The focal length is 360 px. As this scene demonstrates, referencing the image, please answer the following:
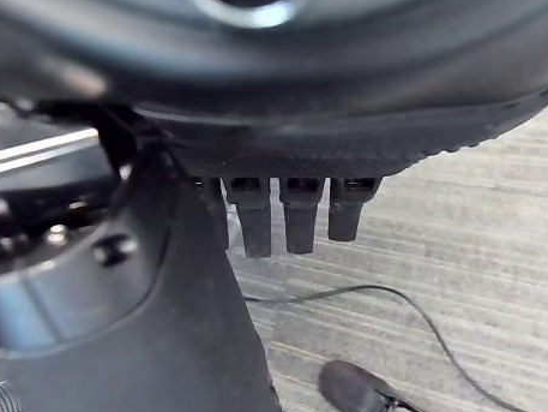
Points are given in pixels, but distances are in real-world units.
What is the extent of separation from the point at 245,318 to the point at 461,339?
1.838 feet

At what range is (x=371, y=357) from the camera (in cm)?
56.4

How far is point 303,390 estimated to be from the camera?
0.584 metres

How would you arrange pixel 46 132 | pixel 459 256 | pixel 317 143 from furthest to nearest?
pixel 459 256
pixel 317 143
pixel 46 132

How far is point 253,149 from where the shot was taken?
7.9 centimetres

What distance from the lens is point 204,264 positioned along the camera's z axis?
72mm

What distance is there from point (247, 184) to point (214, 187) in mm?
15

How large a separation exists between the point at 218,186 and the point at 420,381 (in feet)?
1.771

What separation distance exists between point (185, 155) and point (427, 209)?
59.3 centimetres

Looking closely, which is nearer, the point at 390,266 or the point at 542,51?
the point at 542,51

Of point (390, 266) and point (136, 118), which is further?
point (390, 266)

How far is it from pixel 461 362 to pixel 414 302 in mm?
102

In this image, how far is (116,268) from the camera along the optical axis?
5.6 centimetres

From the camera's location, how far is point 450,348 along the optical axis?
1.753 feet

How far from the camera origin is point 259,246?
164 mm

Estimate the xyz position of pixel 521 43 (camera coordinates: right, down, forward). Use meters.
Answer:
(0.043, -0.028, 0.061)

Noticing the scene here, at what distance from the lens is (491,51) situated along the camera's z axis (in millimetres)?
60

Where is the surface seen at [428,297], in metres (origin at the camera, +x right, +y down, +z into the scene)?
(0.243, 0.143, 0.563)

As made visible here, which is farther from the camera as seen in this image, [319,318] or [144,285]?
[319,318]

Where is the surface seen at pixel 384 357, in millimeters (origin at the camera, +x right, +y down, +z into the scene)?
(171, 234, 559)

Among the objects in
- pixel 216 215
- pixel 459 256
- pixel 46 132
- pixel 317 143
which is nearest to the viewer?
pixel 46 132

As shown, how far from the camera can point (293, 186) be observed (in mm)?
128

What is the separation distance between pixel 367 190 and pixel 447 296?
19.90 inches
